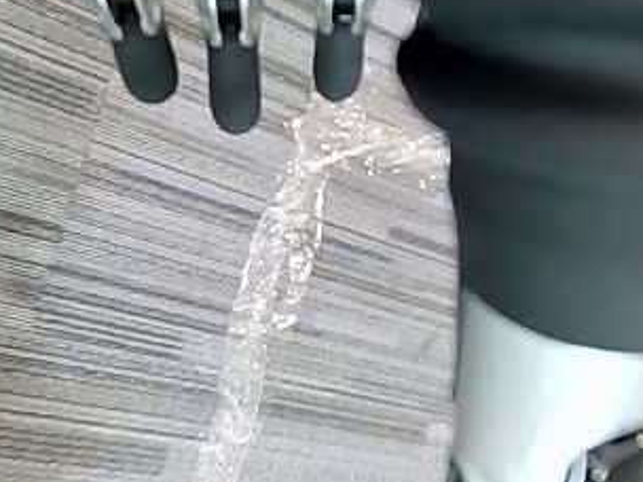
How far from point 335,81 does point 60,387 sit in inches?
19.76

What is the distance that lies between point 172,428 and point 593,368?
1.985 ft

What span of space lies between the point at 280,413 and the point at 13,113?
390mm

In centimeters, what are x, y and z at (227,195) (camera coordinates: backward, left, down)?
(-63.9, 9.4, -4.6)

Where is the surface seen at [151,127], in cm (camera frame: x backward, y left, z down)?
(-60.0, 16.0, -10.7)

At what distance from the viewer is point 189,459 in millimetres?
640

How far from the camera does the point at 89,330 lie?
23.21 inches

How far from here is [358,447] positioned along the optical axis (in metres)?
0.724

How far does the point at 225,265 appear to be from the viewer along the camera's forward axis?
2.109 feet

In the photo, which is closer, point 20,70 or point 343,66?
point 343,66

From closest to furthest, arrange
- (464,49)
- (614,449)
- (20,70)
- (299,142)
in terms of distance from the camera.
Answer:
(464,49) → (614,449) → (20,70) → (299,142)

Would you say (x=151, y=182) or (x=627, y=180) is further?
(x=151, y=182)

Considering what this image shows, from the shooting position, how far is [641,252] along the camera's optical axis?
0.068m

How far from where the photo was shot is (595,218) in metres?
0.067

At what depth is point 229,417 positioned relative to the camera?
25.82 inches

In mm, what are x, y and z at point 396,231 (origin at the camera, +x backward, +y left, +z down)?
(-727, -85, -12)

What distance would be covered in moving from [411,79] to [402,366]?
2.284 ft

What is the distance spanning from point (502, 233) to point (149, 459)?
61.9 centimetres

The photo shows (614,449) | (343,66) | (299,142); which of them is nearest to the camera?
(614,449)

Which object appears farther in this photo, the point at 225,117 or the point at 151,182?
the point at 151,182

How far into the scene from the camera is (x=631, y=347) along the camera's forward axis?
7.5 cm

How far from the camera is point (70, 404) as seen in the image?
0.587m
